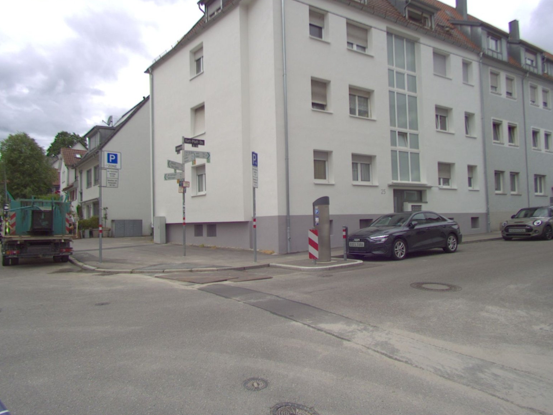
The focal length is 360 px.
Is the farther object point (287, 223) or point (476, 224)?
point (476, 224)

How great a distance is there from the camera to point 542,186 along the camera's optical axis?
2442 centimetres

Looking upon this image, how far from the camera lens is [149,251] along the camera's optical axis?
1623 cm

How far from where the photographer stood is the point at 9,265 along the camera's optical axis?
11.7 meters

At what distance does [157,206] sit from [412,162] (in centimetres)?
1321

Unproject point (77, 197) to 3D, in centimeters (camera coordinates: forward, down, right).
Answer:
(3105, -85, -1785)

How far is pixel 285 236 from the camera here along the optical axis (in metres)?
12.7

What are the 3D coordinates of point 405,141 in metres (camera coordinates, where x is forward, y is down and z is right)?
(18.07, -3.19, 6.34)

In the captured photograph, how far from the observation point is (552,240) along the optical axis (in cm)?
1579

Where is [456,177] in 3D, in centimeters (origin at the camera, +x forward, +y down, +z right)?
(1877, -151, 914)

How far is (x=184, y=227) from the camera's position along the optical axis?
1750 centimetres

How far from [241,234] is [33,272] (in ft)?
24.0

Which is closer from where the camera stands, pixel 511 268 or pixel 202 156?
pixel 511 268

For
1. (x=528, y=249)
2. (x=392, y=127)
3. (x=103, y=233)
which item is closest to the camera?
(x=528, y=249)

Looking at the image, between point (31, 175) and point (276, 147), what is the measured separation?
149 feet

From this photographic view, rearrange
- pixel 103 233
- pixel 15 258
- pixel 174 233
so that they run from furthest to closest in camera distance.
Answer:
pixel 103 233
pixel 174 233
pixel 15 258

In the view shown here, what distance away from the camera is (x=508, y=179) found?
21916 mm

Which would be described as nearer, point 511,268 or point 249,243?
point 511,268

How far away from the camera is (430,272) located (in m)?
8.39

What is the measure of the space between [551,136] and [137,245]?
28.0 m

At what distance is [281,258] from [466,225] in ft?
38.7

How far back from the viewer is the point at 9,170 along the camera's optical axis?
4362 cm

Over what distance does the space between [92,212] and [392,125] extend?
23034 mm
